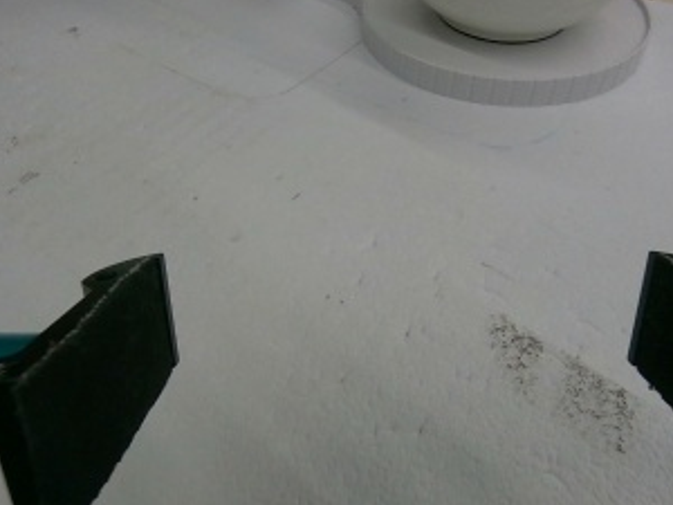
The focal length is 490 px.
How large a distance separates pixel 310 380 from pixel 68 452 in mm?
99

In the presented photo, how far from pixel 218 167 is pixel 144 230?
45 millimetres

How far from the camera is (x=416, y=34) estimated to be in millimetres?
270

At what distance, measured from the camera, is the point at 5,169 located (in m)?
0.234

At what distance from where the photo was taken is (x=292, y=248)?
194mm

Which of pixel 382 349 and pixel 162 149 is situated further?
pixel 162 149

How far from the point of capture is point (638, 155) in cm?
21.9

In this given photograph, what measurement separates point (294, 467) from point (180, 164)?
0.487ft

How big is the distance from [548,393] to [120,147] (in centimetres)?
21.6

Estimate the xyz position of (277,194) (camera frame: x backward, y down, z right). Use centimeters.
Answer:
(-21.4, -2.5, -2.6)

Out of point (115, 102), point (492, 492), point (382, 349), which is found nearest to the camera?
point (492, 492)

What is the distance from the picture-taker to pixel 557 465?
13.7 centimetres

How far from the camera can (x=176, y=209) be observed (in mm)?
211

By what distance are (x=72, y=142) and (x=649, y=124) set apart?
11.19 inches

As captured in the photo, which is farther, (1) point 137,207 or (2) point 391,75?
(2) point 391,75

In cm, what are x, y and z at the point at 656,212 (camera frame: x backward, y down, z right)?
(-19.7, -1.7, 13.2)

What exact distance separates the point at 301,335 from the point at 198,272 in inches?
1.97

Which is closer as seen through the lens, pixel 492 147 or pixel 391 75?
pixel 492 147

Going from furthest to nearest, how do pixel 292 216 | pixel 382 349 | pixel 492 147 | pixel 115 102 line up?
pixel 115 102
pixel 492 147
pixel 292 216
pixel 382 349

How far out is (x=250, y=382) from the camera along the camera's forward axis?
0.159 m

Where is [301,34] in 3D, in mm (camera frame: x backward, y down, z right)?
(-303, -135, -22)

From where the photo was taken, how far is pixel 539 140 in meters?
0.229

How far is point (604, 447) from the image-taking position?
5.50 inches
